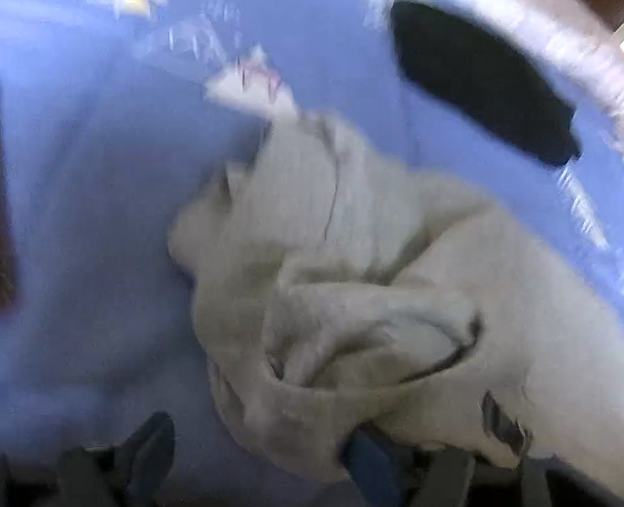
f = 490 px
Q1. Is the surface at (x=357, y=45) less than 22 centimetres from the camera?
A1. no

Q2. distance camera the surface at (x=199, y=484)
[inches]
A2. Around 7.4 inches.

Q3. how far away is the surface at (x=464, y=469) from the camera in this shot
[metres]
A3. Maybe 0.087 metres.

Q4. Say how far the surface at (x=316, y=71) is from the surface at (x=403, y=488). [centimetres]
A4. I get 39.8 centimetres.

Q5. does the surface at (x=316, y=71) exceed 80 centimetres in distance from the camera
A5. no

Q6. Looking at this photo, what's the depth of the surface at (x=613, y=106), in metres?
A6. Roughly 0.994 metres from the viewpoint.

